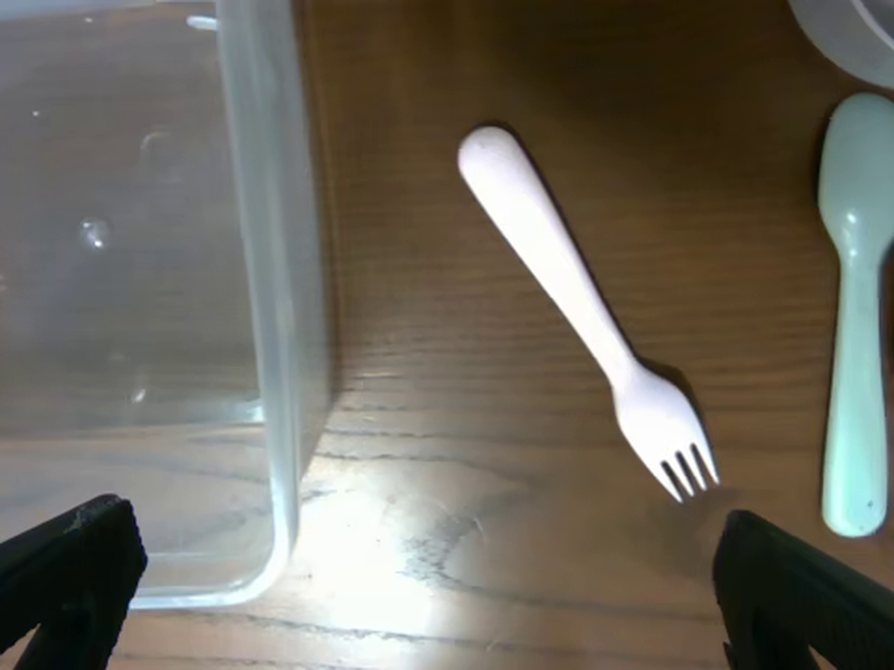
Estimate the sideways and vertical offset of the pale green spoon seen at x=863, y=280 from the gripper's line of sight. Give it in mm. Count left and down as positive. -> (-156, 0)
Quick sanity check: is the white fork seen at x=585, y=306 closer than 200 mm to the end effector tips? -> Yep
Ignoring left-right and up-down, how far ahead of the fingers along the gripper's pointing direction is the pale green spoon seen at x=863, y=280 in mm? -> 129
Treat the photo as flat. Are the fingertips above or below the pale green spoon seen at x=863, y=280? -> Below
